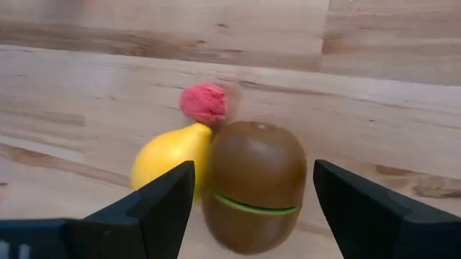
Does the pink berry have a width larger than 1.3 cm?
yes

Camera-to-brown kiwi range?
Maybe 10.0 cm.

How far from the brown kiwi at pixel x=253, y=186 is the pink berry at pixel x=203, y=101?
They're about 5.4 cm apart.

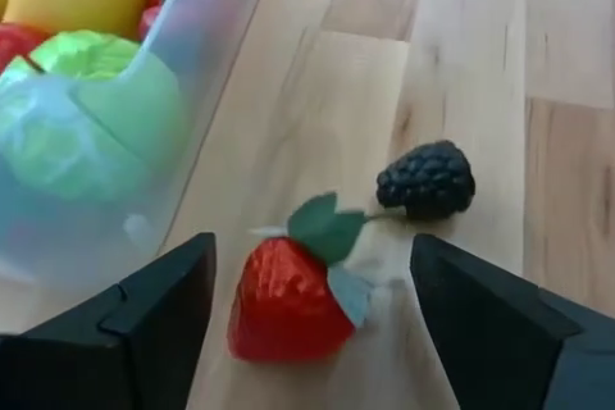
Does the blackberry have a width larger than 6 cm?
no

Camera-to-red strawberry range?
Maybe 9.2 cm.

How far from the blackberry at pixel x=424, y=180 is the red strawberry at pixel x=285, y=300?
They're about 5.2 cm apart.

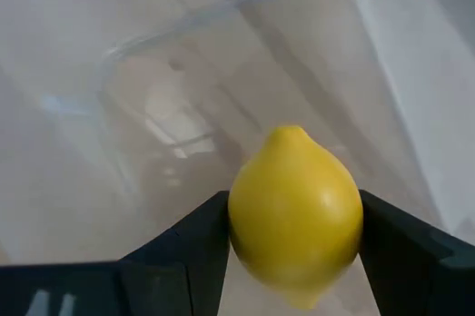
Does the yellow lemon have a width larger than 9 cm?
no

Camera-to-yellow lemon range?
Maybe 7.9 cm.

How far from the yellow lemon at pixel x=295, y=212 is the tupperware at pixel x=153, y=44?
They're about 9.2 cm apart.

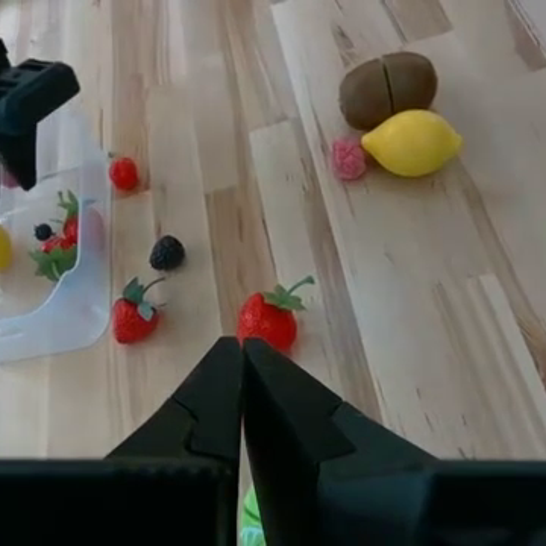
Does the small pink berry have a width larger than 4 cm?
no

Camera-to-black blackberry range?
Maybe 34.9 cm.

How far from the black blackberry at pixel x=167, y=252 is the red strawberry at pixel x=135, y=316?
They're about 5.1 cm apart.

